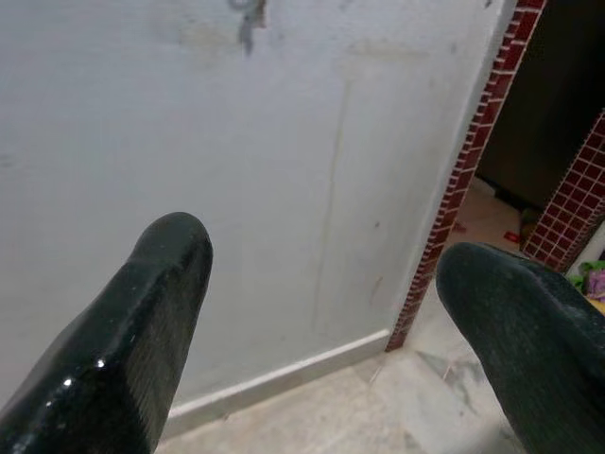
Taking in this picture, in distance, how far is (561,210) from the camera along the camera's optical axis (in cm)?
144.1

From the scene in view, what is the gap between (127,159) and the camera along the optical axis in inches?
18.71

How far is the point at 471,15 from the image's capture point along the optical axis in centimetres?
62.1

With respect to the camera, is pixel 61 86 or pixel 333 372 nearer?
pixel 61 86

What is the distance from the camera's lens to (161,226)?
93 mm

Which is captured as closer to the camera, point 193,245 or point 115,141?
point 193,245

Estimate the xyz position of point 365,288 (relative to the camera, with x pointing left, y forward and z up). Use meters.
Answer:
(-0.143, 0.908, -0.150)

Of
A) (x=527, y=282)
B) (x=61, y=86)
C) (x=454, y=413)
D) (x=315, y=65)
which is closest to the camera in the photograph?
(x=527, y=282)

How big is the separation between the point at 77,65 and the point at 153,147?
11.7 cm

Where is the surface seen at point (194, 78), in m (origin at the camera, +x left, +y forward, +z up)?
(0.132, 0.462, 0.177)

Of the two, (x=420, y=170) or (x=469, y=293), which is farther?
(x=420, y=170)

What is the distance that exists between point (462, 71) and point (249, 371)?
29.29 inches

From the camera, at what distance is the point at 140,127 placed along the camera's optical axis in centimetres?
46.3

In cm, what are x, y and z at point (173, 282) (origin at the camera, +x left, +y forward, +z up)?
(2.4, 7.2, -1.1)

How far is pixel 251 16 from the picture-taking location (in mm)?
457

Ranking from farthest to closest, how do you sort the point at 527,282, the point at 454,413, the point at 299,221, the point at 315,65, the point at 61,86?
the point at 454,413, the point at 299,221, the point at 315,65, the point at 61,86, the point at 527,282

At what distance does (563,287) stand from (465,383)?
1.153 m

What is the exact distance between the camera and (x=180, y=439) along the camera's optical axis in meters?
0.826

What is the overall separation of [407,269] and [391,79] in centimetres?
49.5

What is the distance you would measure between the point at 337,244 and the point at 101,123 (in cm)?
47.6

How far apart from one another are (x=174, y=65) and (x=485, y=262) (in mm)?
449

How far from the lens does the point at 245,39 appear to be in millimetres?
468

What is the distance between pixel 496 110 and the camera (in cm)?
75.0
